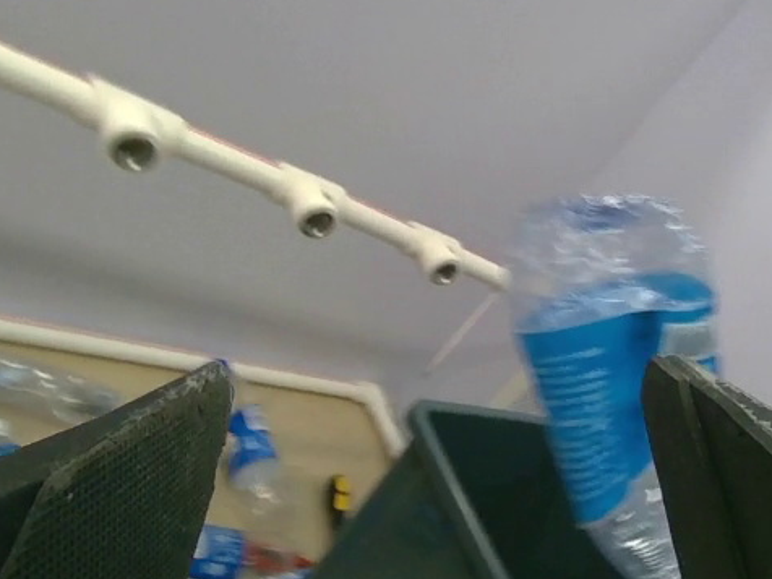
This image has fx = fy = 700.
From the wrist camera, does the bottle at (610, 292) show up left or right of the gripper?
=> Right
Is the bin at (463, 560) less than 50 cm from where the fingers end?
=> Yep
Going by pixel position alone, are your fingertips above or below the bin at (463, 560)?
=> Above
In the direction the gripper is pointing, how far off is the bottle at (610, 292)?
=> 6.2 cm
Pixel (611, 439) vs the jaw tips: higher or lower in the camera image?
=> Lower
